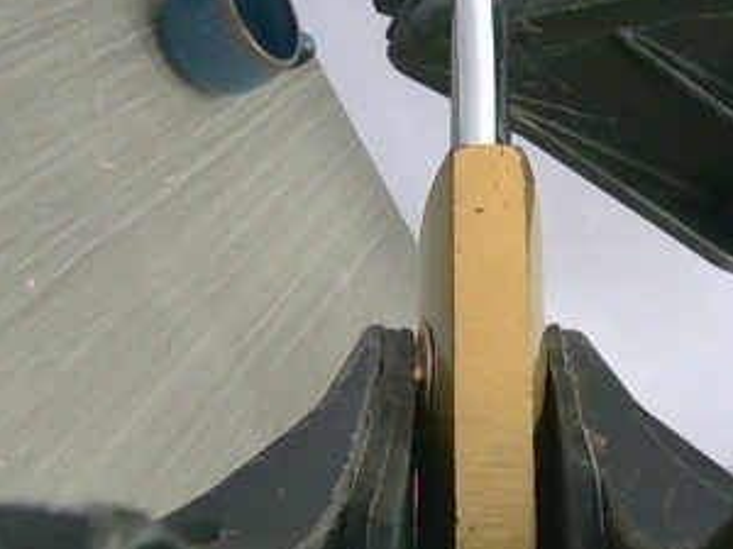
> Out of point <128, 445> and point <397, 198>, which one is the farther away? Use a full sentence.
Of point <128, 445> and point <397, 198>, the more remote from the camera is point <397, 198>.
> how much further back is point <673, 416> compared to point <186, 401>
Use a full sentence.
Taking point <186, 401> as the reference, point <673, 416> is farther away by 33.4 centimetres.
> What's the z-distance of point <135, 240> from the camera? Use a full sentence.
The distance from the camera to point <135, 240> is 57.7 centimetres.
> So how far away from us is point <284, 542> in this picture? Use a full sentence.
Point <284, 542> lies at roughly 6.8 centimetres from the camera.
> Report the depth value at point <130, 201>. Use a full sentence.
Seen from the camera, point <130, 201> lies at a depth of 58.5 centimetres.
